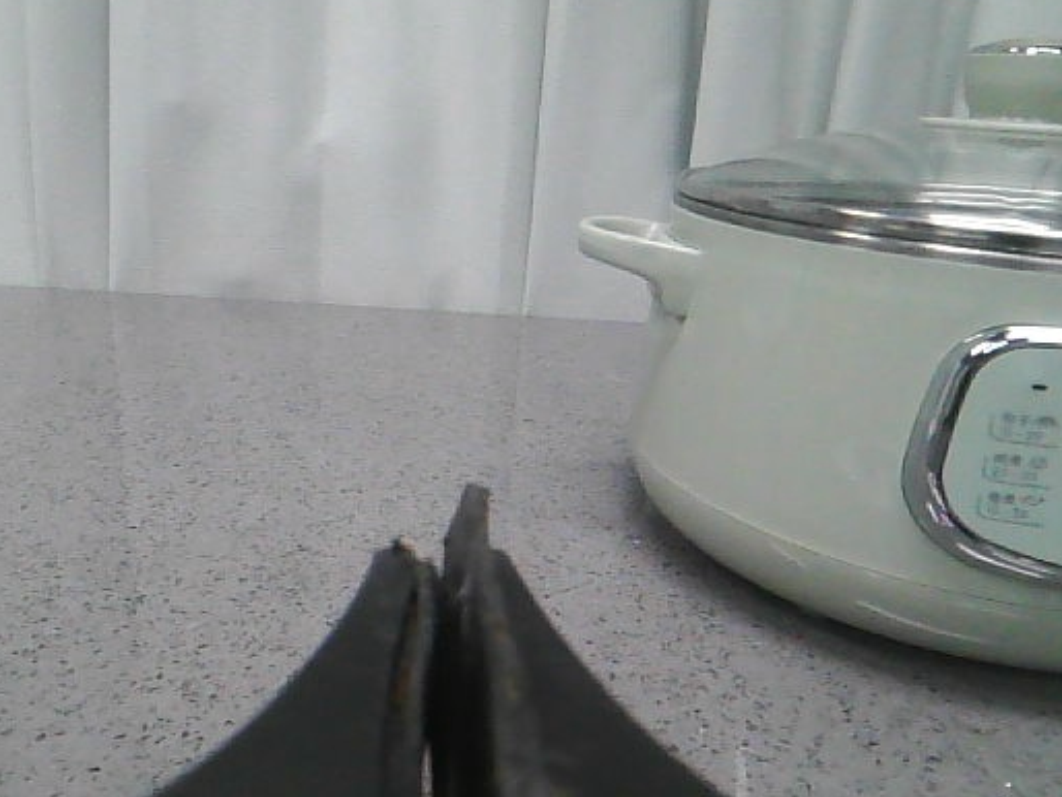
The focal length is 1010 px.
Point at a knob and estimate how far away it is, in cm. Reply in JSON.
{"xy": [1034, 81], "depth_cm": 34.9}
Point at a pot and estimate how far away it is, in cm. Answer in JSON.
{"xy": [864, 459], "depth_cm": 30.6}
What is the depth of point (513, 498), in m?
0.441
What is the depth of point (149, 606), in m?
0.339
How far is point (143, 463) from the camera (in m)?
0.457
